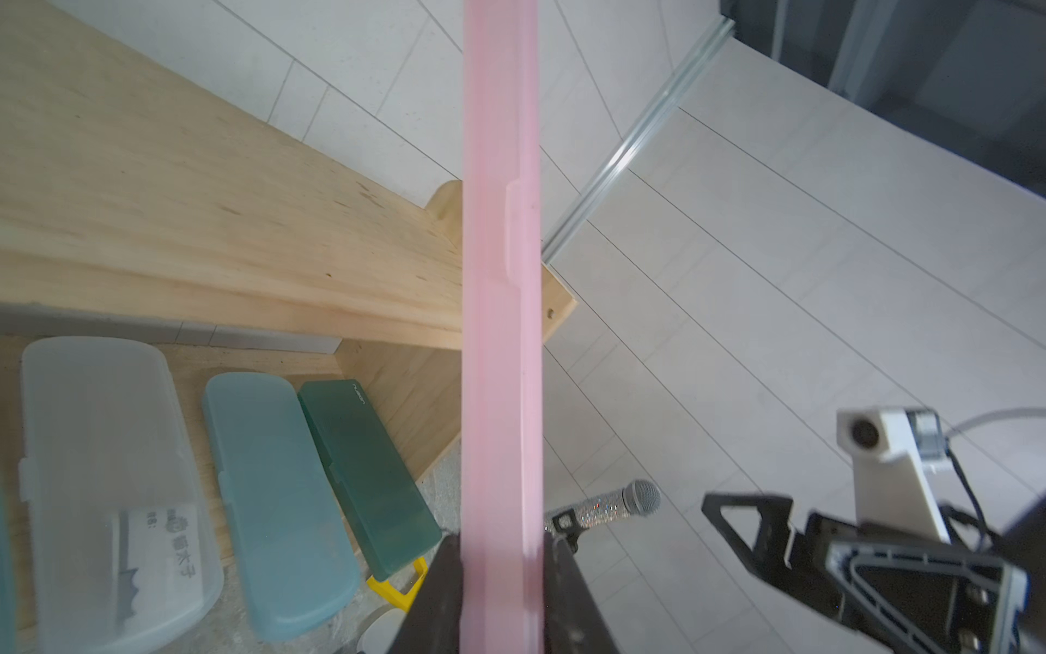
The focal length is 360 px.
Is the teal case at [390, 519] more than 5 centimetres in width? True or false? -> true
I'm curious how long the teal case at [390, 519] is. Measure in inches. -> approximately 7.6 inches
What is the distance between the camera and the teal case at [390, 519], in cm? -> approximately 33.4 centimetres
